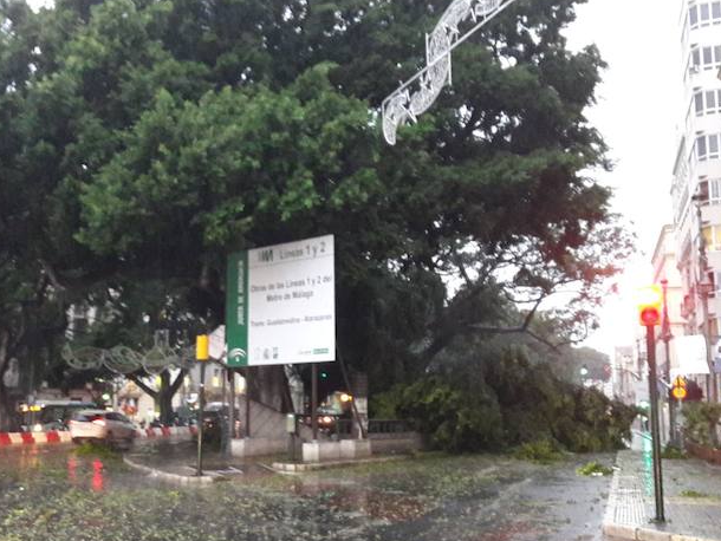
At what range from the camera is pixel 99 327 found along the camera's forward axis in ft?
95.2

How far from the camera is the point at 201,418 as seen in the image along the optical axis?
20.9 m

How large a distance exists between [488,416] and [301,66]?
1416 cm

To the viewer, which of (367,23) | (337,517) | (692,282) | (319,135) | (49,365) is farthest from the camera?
(692,282)

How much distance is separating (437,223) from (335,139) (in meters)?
9.17

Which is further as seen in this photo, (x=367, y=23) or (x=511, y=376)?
(x=511, y=376)

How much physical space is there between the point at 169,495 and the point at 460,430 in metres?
17.1

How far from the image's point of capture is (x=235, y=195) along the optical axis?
22724 millimetres

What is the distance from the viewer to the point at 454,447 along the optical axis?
33.1 m

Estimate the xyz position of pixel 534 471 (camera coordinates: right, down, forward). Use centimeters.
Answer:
(486, 563, 2508)

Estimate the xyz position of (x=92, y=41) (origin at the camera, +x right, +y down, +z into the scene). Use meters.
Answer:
(-6.89, -5.88, 22.99)

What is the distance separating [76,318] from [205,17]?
61.9 feet

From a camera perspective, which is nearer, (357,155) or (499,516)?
(499,516)

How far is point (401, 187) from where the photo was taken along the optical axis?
2669 centimetres

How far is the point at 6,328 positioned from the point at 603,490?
85.4 ft

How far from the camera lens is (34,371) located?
41443mm

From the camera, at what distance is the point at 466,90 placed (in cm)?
2831

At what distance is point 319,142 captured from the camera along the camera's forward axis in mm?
21975

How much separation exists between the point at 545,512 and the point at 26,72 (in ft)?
63.2

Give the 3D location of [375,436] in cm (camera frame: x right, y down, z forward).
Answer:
(50, 568, 3057)

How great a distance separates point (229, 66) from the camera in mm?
25622

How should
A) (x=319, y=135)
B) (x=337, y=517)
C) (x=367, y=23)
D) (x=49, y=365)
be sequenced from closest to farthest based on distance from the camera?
(x=337, y=517)
(x=319, y=135)
(x=367, y=23)
(x=49, y=365)
